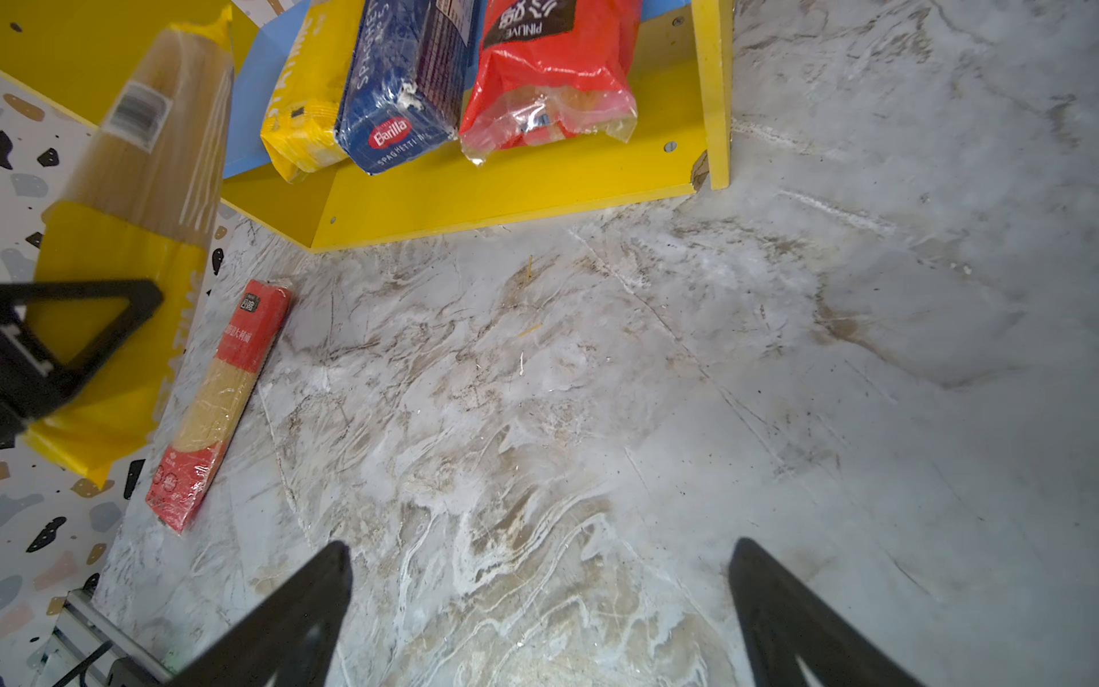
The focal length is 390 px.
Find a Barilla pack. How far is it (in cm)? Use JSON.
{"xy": [402, 94], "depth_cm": 18.2}
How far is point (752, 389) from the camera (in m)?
0.237
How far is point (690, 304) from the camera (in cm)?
27.1
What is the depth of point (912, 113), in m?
0.244
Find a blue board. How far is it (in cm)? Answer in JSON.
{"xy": [246, 156], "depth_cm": 35.2}
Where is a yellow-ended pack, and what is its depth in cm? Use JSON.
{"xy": [299, 120], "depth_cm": 23.3}
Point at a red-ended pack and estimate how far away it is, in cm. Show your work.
Position in the image: (551, 89)
Endpoints: (475, 82), (627, 82)
Size in pixels = 627 - 475 = 152 px
True size ≈ 6.3 cm
Depth = focal length * true size / size in pixels = 390 * 6.3 / 152 = 16.2 cm
